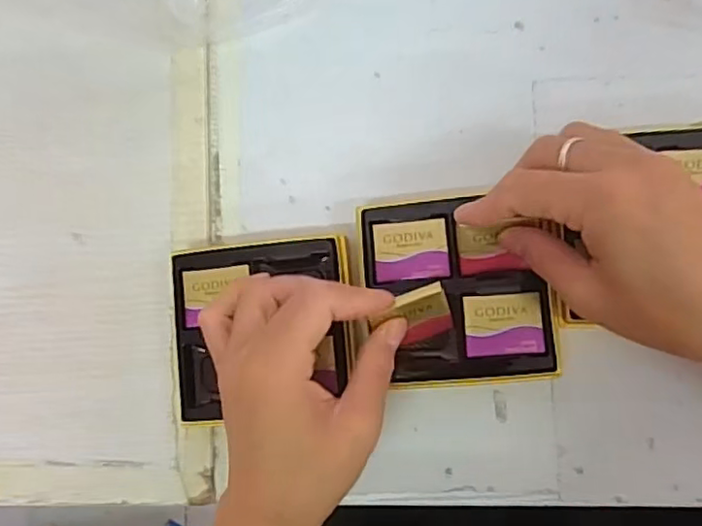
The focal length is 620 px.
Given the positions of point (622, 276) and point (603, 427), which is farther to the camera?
point (603, 427)

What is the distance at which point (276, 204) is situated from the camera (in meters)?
0.367

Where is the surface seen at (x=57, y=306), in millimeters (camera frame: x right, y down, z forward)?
(-185, 27, 392)

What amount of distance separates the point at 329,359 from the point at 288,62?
0.586 ft

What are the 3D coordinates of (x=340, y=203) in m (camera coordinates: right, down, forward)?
(-0.006, -0.034, 0.361)

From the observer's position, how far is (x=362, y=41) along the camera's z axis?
37.4cm

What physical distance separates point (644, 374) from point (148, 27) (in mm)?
349

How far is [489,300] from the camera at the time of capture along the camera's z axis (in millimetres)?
316

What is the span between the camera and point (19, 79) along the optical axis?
40.2 centimetres

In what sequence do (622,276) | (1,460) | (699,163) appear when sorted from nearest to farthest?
(622,276), (699,163), (1,460)

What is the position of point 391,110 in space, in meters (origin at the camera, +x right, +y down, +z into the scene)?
(0.024, -0.089, 0.370)

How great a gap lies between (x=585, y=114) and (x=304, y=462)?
0.240 metres

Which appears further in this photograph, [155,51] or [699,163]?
[155,51]

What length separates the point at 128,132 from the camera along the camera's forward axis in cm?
39.1

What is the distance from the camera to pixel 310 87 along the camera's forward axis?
0.374 m

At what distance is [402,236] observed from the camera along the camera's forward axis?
328 millimetres

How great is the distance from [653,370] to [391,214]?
0.160 metres

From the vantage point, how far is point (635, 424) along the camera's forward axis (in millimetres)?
323

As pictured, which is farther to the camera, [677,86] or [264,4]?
[264,4]

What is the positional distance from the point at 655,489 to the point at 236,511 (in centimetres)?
21.4

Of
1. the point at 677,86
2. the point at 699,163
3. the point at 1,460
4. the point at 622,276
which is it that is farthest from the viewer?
the point at 1,460

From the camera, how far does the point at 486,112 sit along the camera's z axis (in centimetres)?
35.7

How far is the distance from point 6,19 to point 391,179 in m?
0.271
